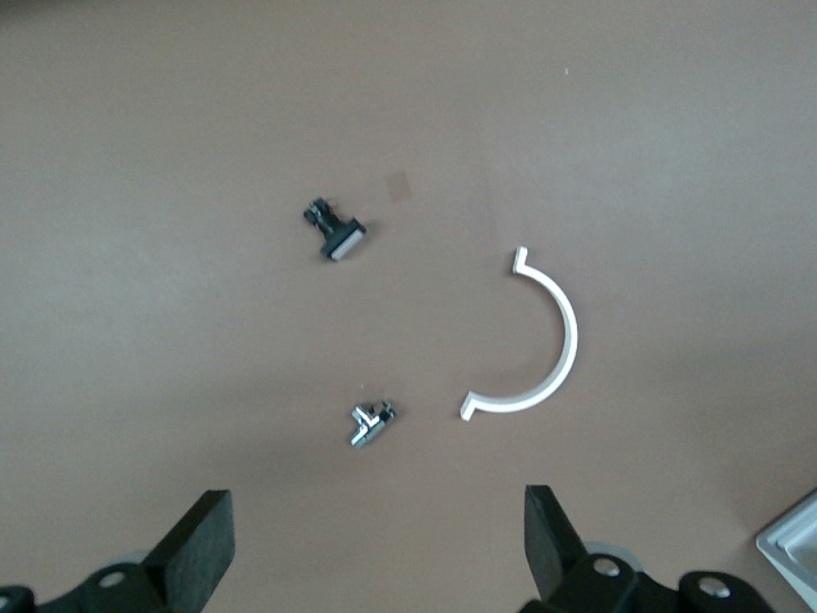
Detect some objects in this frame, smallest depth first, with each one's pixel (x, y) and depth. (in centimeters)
- black plastic part: [319, 213]; 52.3 cm
- white curved plastic handle: [474, 401]; 53.3 cm

